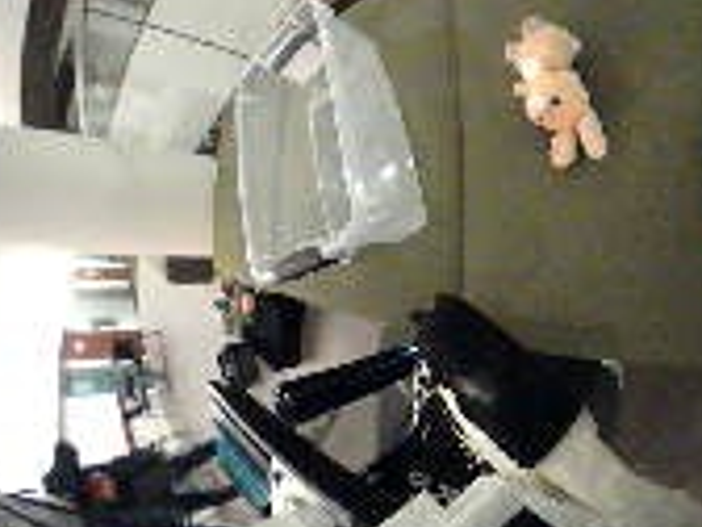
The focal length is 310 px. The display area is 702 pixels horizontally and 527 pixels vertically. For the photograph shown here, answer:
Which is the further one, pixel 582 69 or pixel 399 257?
pixel 399 257

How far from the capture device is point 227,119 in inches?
48.57

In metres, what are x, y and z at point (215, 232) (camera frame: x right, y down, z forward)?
(-0.580, -0.120, 1.302)

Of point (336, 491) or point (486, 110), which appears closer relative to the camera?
point (336, 491)

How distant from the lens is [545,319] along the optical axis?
371 mm

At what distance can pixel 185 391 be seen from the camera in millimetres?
3825

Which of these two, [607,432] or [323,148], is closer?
[607,432]

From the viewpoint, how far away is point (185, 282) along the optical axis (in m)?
2.318

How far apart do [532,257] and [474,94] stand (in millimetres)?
269

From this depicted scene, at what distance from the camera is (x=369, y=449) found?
132.0 cm

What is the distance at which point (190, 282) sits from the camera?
92.39 inches

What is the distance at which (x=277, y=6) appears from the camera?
9.966 ft

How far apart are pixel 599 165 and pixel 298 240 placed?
0.531m

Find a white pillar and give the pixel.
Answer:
(27, 173)

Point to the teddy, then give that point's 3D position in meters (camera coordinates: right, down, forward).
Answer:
[557, 89], at (0.224, -0.186, 0.263)

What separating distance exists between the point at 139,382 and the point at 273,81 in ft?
19.599

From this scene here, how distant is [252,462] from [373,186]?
1.324 ft

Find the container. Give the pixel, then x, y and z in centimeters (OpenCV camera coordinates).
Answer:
(319,140), at (-8.0, -28.8, 71.1)

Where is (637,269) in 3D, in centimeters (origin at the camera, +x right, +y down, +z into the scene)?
(32.9, 2.0, 27.7)

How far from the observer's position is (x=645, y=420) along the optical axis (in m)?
0.556
